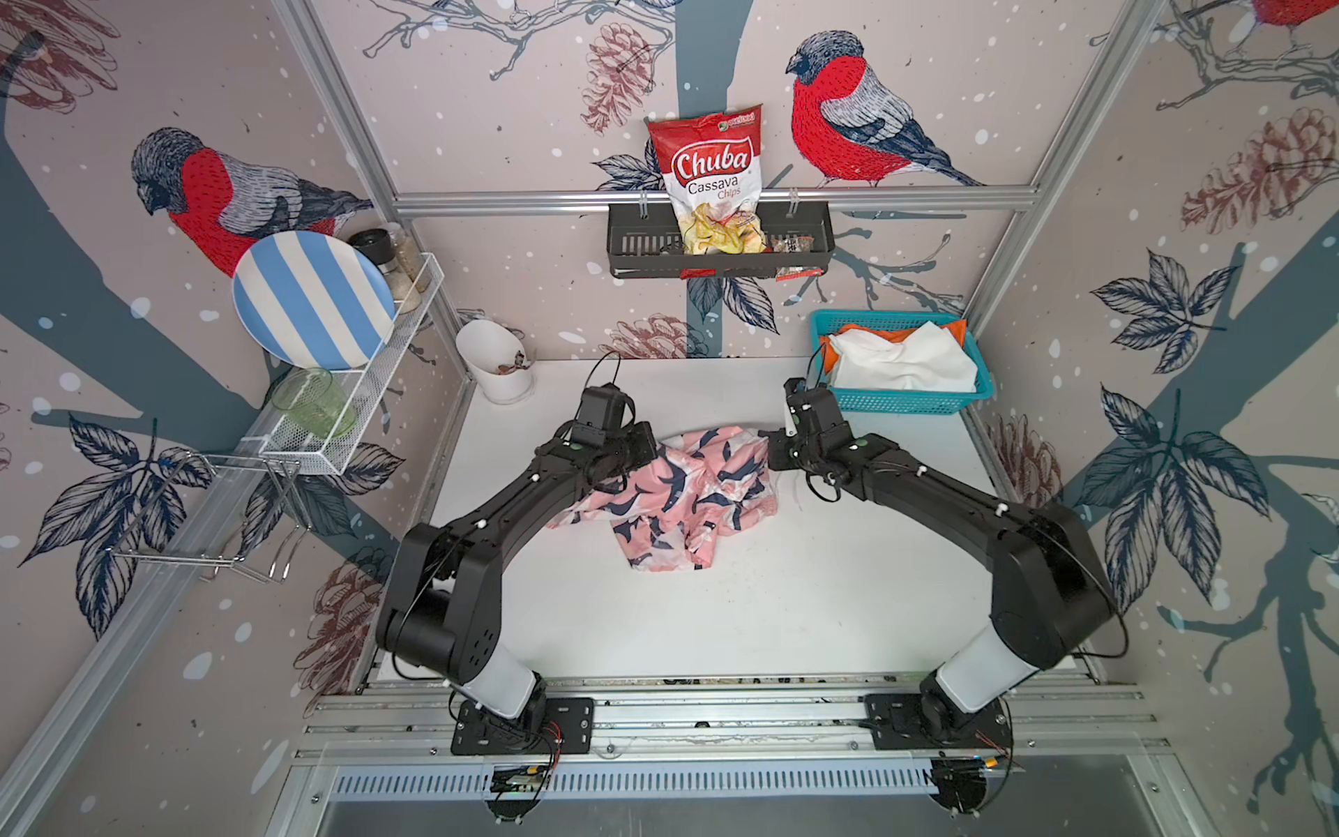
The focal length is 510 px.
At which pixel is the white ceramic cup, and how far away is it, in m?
(496, 356), 1.098 m
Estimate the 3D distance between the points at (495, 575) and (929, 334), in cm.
102.1
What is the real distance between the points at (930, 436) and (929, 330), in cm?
23.6
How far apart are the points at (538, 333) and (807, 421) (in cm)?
76.4
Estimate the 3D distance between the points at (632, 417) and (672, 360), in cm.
54.1
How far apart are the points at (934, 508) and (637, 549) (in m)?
0.531
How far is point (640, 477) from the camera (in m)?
0.899
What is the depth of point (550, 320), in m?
1.203
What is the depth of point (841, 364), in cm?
109.1
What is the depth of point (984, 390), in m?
1.046
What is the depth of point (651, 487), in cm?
92.3
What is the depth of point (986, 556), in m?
0.491
